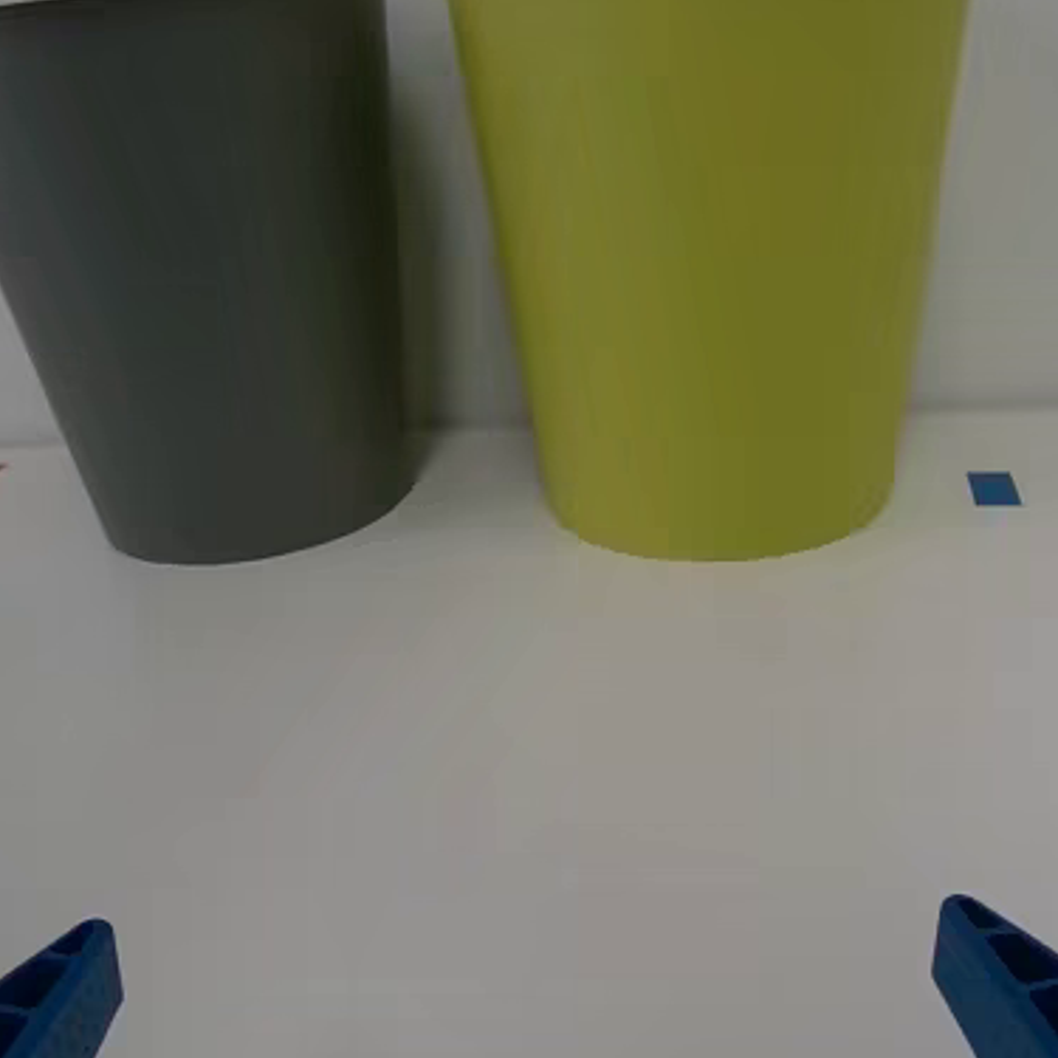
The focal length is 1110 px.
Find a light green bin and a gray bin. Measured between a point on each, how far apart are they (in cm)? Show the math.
Light green bin: at (715, 221), depth ≈ 38.1 cm
Gray bin: at (187, 269), depth ≈ 42.3 cm
Difference in the image plane ≈ 19.5 cm
Depth difference = 42.3 − 38.1 = 4.2 cm
Distance = √(difference in the image plane² + depth difference²) = √(19.5² + 4.2²) = 19.9 cm
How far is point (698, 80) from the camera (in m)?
0.354
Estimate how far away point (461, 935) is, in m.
0.286
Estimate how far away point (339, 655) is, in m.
0.419
